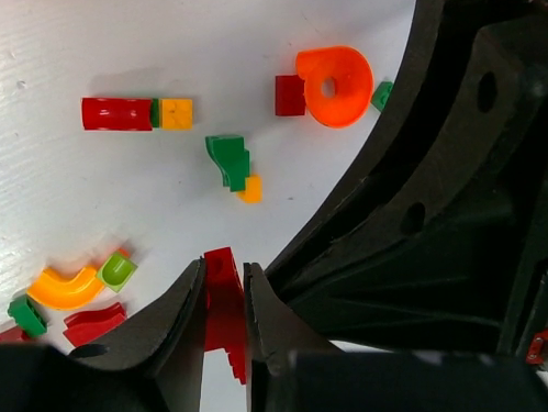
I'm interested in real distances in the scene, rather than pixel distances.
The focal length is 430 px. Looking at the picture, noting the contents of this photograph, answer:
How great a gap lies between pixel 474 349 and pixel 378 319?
30mm

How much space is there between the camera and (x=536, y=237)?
0.306ft

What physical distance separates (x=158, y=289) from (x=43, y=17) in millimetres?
162

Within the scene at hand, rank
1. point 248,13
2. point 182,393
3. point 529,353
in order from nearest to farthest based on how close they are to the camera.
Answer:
point 182,393 → point 529,353 → point 248,13

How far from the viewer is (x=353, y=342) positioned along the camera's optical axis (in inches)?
5.78

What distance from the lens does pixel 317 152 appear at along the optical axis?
0.941 ft

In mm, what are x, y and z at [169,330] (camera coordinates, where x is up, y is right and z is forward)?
(-25, -21, 83)

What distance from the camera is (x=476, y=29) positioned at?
4.16 inches

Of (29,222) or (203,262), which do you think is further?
(29,222)

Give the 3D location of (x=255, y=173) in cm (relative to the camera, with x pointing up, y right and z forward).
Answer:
(2.1, -1.2, 27.2)

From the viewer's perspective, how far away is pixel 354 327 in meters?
0.141

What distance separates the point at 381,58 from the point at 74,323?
0.829 ft

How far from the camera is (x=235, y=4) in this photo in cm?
24.1

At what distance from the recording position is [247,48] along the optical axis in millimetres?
250

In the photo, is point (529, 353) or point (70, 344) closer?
point (529, 353)

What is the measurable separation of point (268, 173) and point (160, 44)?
0.099 m

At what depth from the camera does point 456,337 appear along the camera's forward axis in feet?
0.438

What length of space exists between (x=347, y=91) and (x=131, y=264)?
0.545ft

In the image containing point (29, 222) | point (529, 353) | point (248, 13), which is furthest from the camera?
point (248, 13)

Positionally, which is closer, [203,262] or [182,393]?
[182,393]

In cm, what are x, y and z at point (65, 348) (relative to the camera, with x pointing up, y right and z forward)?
(-8.6, -12.6, 24.8)

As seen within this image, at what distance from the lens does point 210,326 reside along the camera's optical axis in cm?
14.1

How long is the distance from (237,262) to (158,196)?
70 mm
